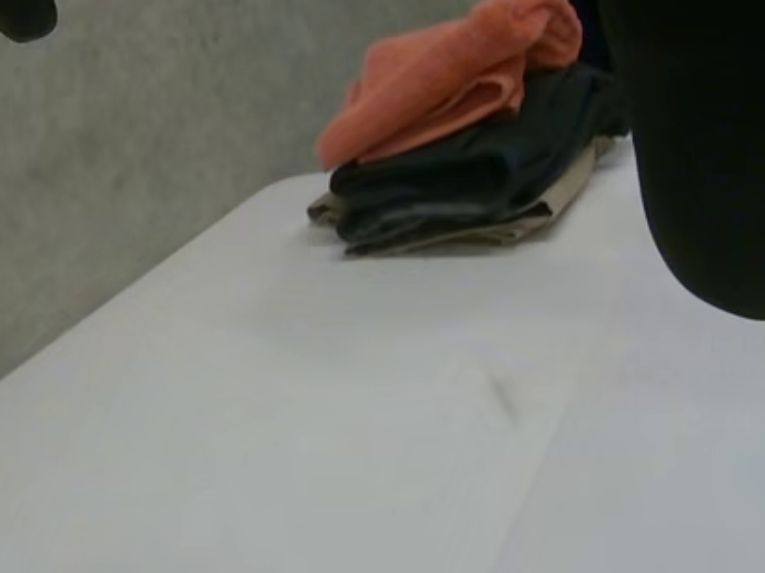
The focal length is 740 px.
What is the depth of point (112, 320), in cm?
74.2
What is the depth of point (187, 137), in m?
0.92
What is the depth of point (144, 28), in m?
0.88
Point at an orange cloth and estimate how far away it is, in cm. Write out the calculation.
Position in the image: (448, 75)
Edges: (329, 123), (578, 22)
Apparent size = sqrt((578 - 329)^2 + (123 - 22)^2) = 269 px
True size ≈ 22.2 cm
Depth = focal length * true size / apparent size = 740 * 22.2 / 269 = 61.1 cm
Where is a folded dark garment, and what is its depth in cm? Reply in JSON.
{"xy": [476, 178], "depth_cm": 55.3}
